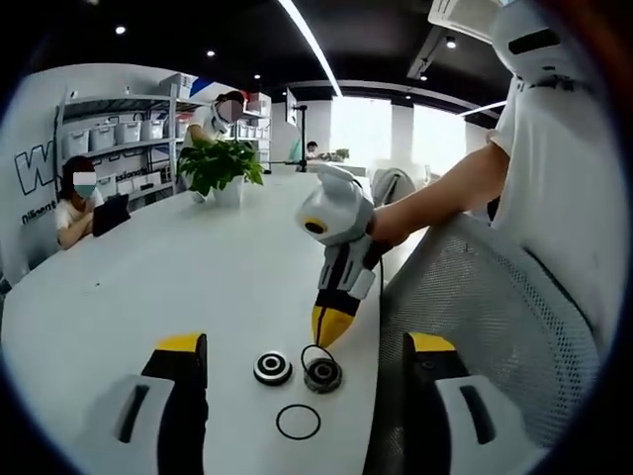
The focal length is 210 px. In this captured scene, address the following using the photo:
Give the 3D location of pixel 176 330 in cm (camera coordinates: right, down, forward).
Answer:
(-20.5, 13.6, 24.5)

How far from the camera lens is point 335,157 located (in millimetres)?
4398

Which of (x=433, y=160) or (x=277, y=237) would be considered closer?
(x=277, y=237)

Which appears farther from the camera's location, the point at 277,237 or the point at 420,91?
the point at 420,91

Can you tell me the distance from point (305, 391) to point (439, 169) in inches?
245.09

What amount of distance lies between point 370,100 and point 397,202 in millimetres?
5963

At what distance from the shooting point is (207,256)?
17.73 inches

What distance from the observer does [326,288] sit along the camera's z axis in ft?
0.809

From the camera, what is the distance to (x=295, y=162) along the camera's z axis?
2.095 m

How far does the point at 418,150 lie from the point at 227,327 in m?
6.065

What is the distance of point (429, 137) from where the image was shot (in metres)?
4.608

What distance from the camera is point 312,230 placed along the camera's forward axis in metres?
0.244

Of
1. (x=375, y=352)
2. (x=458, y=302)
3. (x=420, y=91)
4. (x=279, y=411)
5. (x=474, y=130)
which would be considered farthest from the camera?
(x=474, y=130)

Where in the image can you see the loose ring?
[298,421]

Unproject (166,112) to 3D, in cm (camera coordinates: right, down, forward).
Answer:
(-213.6, -187.3, 206.4)

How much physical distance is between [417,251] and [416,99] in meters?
6.122

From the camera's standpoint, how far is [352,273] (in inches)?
8.52

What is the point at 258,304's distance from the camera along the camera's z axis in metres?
0.321
